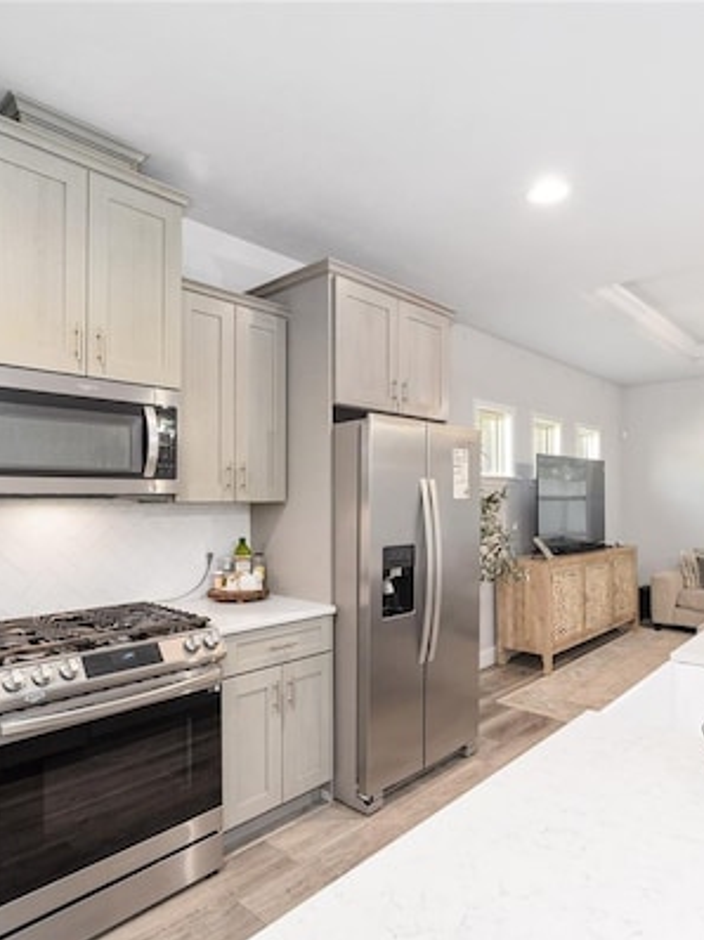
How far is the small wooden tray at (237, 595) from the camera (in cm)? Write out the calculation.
Edges: (206, 595), (268, 596)
Real size: about 28.7 cm
Size in pixels = sqrt((268 - 206)^2 + (596 - 595)^2) = 62 px
Focal length: about 600 px
Depth = focal length * real size / size in pixels = 600 * 28.7 / 62 = 277.7 cm
